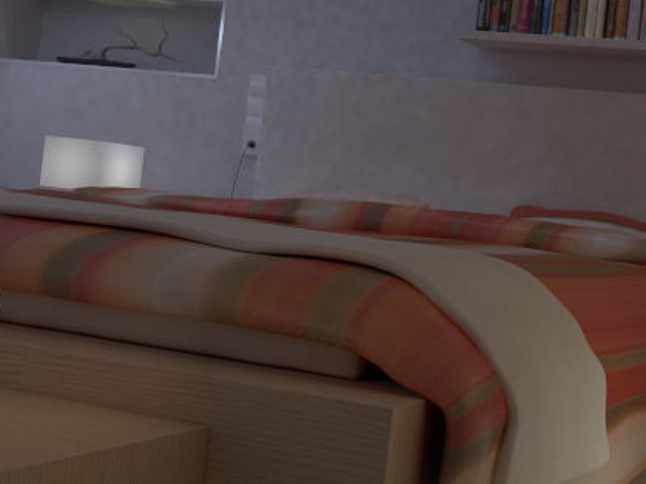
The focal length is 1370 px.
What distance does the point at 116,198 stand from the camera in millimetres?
3821

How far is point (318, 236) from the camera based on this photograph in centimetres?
199

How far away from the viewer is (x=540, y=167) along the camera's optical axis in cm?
436

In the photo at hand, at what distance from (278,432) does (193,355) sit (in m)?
0.24

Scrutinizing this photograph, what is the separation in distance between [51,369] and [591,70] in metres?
3.13

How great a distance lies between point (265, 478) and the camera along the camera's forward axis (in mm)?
1469

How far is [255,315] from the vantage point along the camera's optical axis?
158 centimetres

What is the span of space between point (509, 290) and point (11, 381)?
651 millimetres

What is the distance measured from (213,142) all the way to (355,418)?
363 cm

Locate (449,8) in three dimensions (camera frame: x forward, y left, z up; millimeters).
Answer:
(4607, -430, 796)

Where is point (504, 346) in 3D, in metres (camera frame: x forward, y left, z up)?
(1.62, -0.22, -0.12)

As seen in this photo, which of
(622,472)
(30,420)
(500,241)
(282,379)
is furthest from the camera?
(500,241)

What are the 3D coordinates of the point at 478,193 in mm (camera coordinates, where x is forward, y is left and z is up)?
(4445, -509, 159)

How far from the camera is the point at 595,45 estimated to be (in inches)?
164

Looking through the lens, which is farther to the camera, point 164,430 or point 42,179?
point 42,179

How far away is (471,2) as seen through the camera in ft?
15.0

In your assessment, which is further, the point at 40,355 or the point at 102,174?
the point at 102,174

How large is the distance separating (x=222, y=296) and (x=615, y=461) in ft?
2.53

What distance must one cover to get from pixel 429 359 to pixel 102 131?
3.85 m

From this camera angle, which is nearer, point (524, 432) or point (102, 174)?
point (524, 432)

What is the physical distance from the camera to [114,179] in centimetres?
465

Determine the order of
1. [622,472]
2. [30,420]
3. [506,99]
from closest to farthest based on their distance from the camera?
[30,420] → [622,472] → [506,99]

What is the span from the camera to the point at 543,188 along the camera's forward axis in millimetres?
4353
